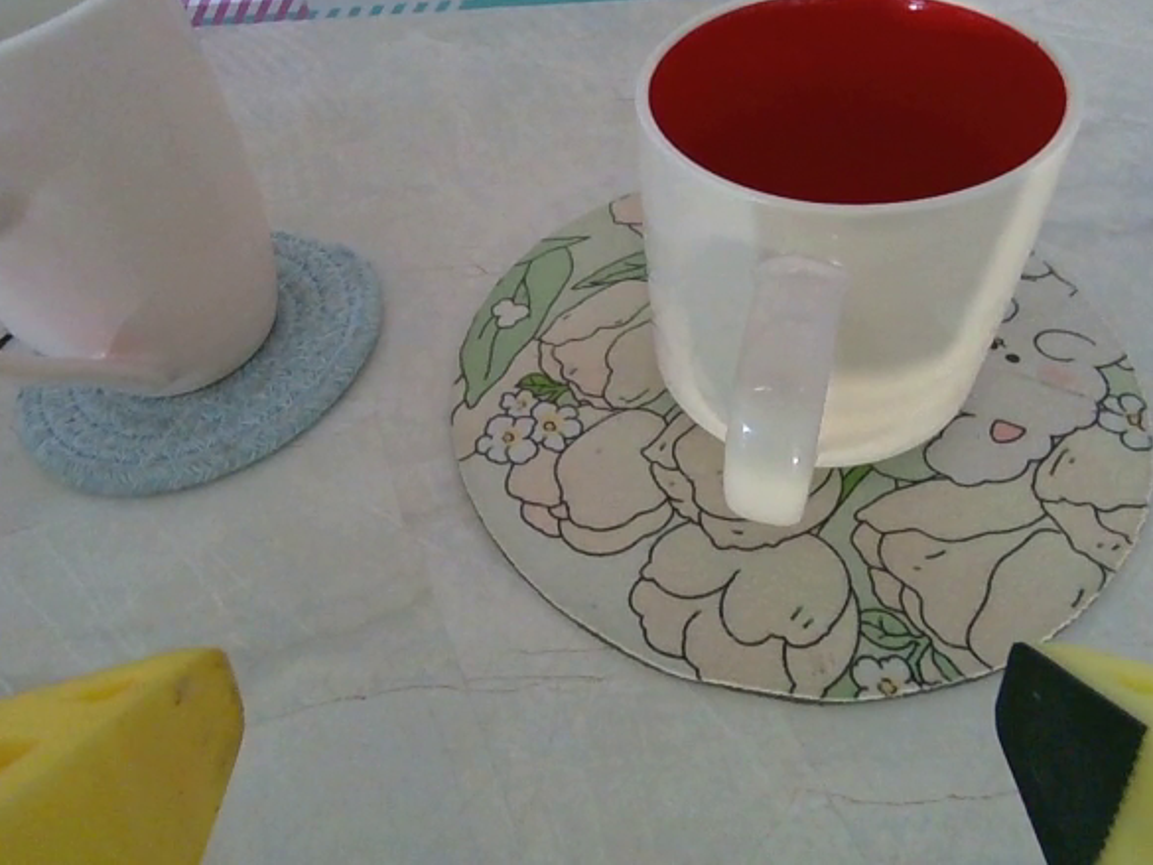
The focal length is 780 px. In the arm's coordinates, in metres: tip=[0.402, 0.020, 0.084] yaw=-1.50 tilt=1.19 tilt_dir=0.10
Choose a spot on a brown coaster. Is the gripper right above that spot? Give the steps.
Brown coaster: at (943, 554)
Spot straight below the gripper: (647, 828)
Gap right in the picture ~ 0.069 m
Gap up in the picture ~ 0.052 m
Picture right, in the arm's axes = (cos(yaw), sin(yaw)) = (cos(-1.50), sin(-1.50)) = (0.071, -0.997)
Picture up, in the arm's axes = (-sin(yaw), cos(yaw)) = (0.997, 0.071)
Move = gap right * picture right + gap up * picture up = 0.069 * (0.071, -0.997) + 0.052 * (0.997, 0.071) = (0.057, -0.065) m
New position = tip + move = (0.402, 0.020) + (0.057, -0.065) = (0.459, -0.045) m
Length of the move = sqrt(0.057**2 + (-0.065)**2) = 0.086 m
Lined up (within 0.02 m)? 0.086 >= 0.02, so no
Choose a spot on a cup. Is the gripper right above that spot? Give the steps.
Cup: at (856, 146)
Spot straight below the gripper: (647, 828)
Gap right in the picture ~ 0.061 m
Gap up in the picture ~ 0.142 m
Picture right, in the arm's axes = (cos(yaw), sin(yaw)) = (cos(-1.50), sin(-1.50)) = (0.071, -0.997)
Picture up, in the arm's axes = (-sin(yaw), cos(yaw)) = (0.997, 0.071)
Move = gap right * picture right + gap up * picture up = 0.061 * (0.071, -0.997) + 0.142 * (0.997, 0.071) = (0.146, -0.051) m
New position = tip + move = (0.402, 0.020) + (0.146, -0.051) = (0.548, -0.031) m
Length of the move = sqrt(0.146**2 + (-0.051)**2) = 0.155 m
Lined up (within 0.02 m)? 0.155 >= 0.02, so no
